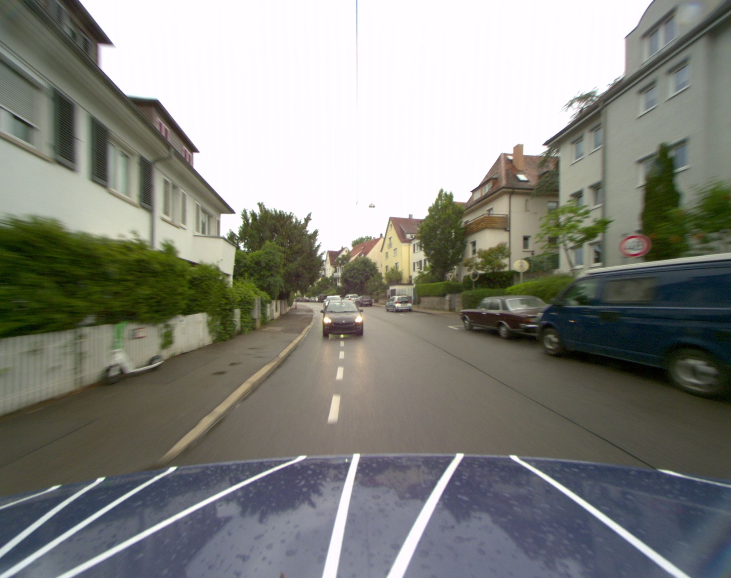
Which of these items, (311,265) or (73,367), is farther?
(311,265)

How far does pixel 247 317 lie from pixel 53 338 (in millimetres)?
8455

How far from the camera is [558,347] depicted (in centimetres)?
719

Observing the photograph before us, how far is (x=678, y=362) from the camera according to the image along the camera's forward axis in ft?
15.5

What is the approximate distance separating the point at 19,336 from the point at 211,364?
3.70 metres

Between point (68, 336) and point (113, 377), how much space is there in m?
0.98

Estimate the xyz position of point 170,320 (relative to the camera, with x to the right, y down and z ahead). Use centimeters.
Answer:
(-468, 77, 717)

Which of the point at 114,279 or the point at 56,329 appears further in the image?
the point at 114,279

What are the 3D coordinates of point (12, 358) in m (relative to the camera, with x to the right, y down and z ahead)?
(-4.59, 0.91, 3.82)

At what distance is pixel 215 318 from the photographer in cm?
978

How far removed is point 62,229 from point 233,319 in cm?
521

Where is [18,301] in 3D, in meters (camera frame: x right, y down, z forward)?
(-4.51, 0.17, 3.84)

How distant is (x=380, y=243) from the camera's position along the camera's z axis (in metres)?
80.0

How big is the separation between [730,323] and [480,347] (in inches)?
226

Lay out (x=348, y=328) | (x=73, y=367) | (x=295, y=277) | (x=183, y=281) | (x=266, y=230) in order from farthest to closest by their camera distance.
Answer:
1. (x=295, y=277)
2. (x=266, y=230)
3. (x=348, y=328)
4. (x=183, y=281)
5. (x=73, y=367)

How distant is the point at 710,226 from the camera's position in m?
7.64

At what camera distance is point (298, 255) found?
24.0 metres

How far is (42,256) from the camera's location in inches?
160

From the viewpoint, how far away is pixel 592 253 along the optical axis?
50.8 ft

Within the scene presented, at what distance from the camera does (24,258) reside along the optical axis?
388 cm

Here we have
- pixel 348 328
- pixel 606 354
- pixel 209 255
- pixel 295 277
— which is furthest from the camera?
pixel 295 277

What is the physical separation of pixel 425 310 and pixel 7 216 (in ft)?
77.1

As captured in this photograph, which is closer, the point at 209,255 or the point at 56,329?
the point at 56,329
